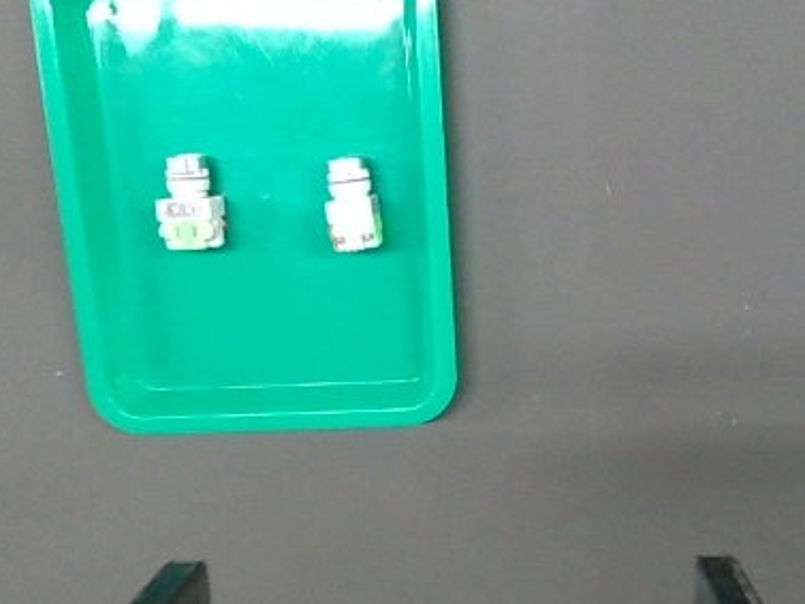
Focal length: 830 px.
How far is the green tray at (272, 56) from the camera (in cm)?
56.2
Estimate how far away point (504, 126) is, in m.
0.57
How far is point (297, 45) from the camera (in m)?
0.56
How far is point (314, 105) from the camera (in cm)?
57.0
